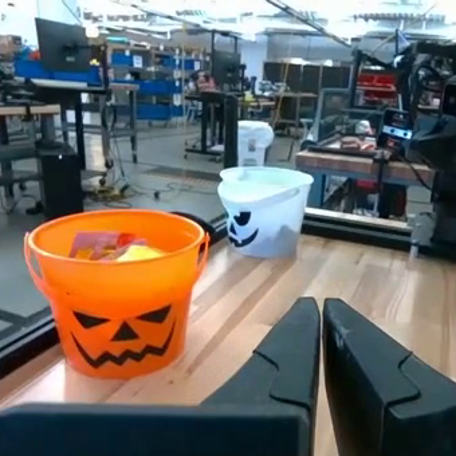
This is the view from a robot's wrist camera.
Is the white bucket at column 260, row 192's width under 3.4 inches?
no
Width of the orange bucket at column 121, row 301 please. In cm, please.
Just about 11.5 centimetres.
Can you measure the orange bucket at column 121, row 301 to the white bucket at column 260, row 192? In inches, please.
Somewhere around 13.2 inches.
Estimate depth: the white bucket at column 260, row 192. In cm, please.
Approximately 63.7 centimetres.
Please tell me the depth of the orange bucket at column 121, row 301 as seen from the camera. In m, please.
Around 0.339 metres.
